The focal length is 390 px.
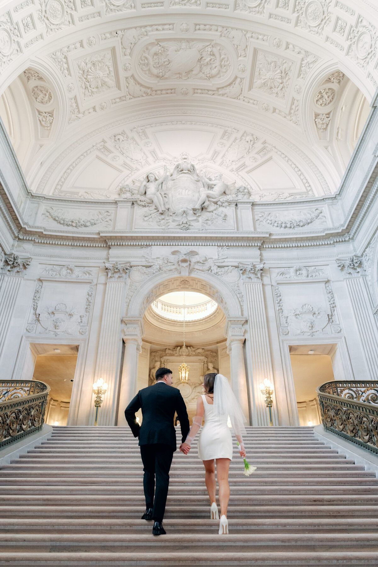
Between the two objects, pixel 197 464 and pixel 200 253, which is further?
pixel 200 253

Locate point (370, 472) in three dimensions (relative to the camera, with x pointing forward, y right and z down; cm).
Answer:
(541, 254, 265)

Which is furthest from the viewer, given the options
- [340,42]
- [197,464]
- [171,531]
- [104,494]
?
[340,42]

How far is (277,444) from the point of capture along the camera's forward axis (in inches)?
290

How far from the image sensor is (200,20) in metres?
16.5

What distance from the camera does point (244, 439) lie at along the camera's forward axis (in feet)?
25.1

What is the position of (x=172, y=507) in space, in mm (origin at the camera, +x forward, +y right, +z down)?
(4254, -178, 2461)

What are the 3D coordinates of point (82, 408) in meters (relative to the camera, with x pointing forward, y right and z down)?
(12.34, -3.40, 3.99)

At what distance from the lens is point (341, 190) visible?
15.6 meters

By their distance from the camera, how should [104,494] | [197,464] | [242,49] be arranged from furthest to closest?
[242,49]
[197,464]
[104,494]

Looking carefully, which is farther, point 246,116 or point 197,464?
point 246,116

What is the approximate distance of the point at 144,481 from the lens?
3.82 meters

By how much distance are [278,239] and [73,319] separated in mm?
8548

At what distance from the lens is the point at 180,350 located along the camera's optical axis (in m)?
21.0

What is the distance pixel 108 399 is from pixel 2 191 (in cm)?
766

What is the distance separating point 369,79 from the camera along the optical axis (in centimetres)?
1251

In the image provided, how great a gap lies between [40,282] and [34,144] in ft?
22.0

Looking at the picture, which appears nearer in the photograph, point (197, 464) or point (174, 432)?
point (174, 432)

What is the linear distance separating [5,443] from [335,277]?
1228 cm

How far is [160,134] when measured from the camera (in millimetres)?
19156

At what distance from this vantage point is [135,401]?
4129 millimetres

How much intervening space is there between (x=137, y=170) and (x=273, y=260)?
25.0ft

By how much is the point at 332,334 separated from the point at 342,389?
17.4ft
